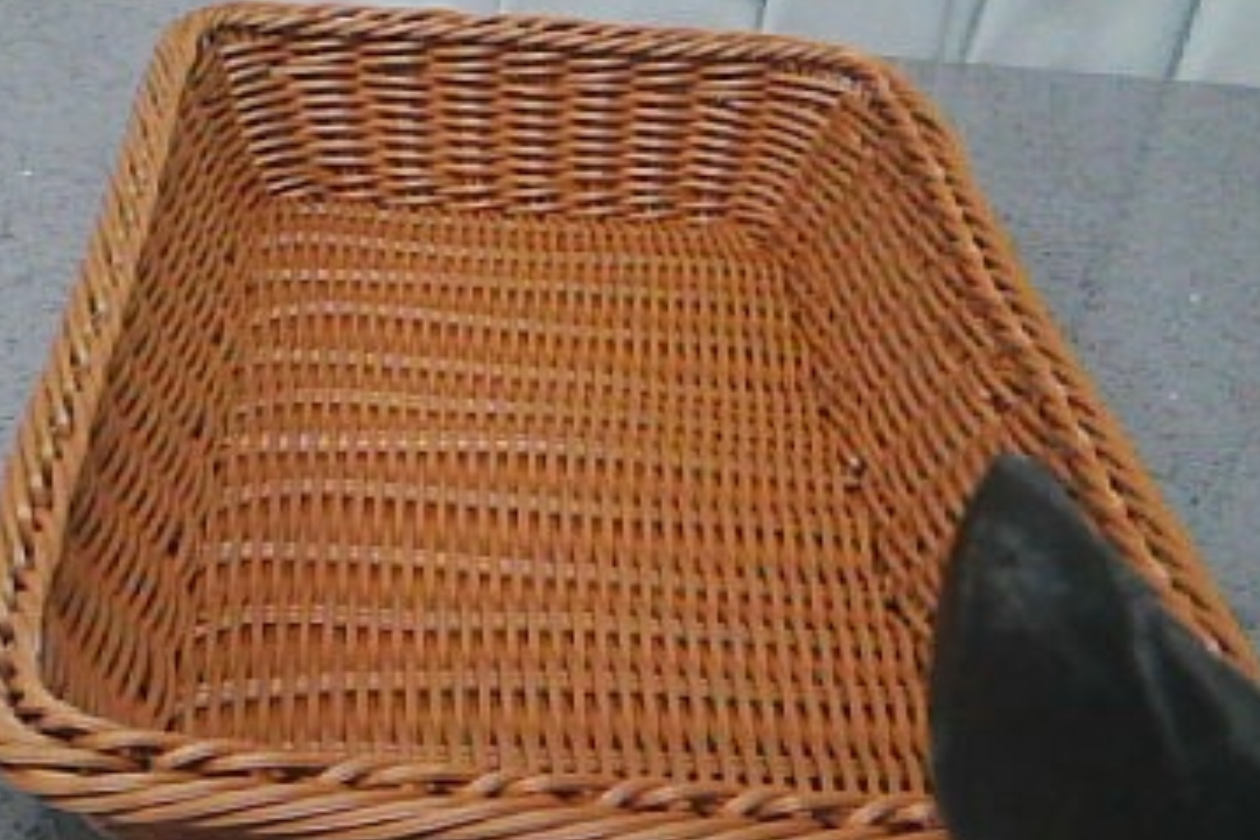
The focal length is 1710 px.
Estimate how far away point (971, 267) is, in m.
0.452
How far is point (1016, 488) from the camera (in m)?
0.101
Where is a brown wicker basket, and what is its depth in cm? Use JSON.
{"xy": [523, 404], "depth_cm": 47.2}
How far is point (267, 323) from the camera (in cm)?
49.8
